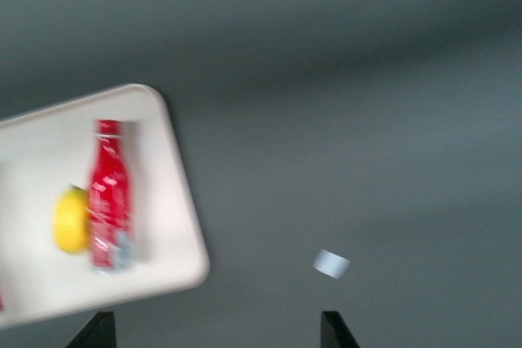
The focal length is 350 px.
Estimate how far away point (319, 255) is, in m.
0.456
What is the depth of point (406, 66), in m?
0.427
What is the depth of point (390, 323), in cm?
45.4
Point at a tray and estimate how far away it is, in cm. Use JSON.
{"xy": [180, 181], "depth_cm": 44.5}
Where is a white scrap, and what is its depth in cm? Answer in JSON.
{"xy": [331, 263], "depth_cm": 45.6}
